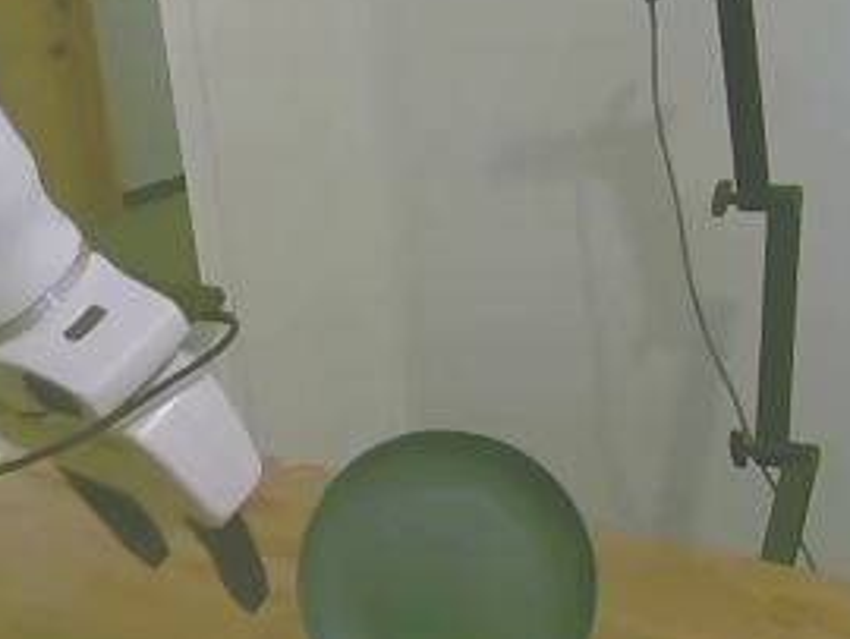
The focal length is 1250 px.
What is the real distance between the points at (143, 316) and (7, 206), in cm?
7.7
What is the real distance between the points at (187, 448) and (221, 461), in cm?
2.0
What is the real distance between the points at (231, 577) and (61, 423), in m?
0.12
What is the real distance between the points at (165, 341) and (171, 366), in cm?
1.5
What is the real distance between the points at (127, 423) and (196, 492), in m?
0.05
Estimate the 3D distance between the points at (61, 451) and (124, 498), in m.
0.07
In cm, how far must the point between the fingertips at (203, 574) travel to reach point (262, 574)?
5.2
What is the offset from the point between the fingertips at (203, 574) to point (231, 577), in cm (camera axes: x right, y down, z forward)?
1.8, -1.2, -5.8
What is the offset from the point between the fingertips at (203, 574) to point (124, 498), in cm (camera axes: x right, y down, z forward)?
-4.5, -4.2, 0.6
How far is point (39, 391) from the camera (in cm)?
56.0
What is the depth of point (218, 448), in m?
0.57
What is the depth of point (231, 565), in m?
0.64
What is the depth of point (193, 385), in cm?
56.1
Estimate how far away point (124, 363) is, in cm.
54.2
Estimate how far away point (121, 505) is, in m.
0.71
